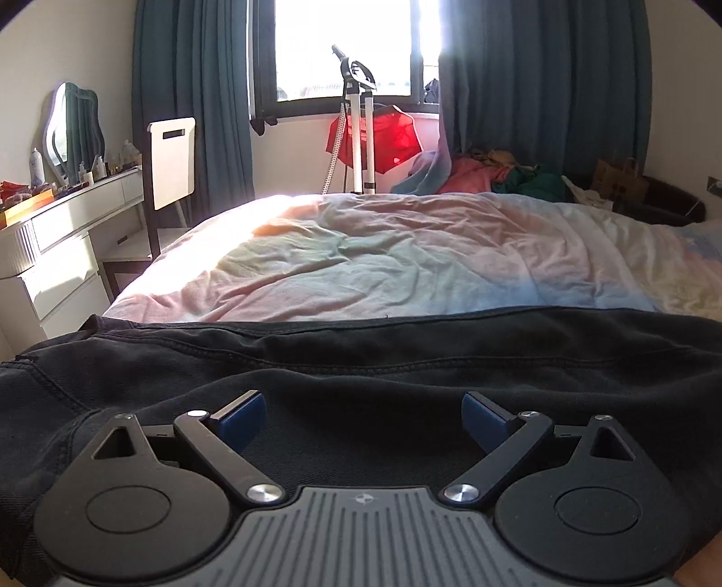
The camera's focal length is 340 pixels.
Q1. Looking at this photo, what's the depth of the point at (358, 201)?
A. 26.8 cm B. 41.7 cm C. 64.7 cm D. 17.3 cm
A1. C.

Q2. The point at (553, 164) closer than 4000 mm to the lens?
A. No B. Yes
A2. B.

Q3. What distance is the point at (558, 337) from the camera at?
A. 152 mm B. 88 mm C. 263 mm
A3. C.

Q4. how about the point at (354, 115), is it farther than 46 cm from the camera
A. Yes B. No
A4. A.

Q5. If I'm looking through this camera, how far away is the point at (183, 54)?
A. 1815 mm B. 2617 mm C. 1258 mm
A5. C.

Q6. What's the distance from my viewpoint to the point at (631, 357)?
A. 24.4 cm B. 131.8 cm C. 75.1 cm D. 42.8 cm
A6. A.

